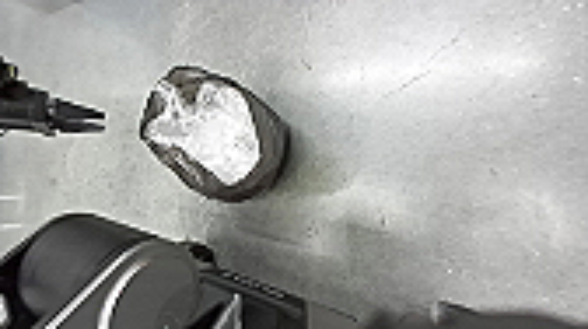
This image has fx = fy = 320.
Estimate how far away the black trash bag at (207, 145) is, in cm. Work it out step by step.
True size ~ 20.9 cm
Edges: (185, 179), (243, 91)
Size in pixels = sqrt((243 - 185)**2 + (179 - 91)**2) = 105 px
Depth = focal length * true size / size in pixels = 320 * 20.9 / 105 = 63.7 cm
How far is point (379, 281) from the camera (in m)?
0.65
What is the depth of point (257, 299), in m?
0.56
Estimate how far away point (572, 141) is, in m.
0.52
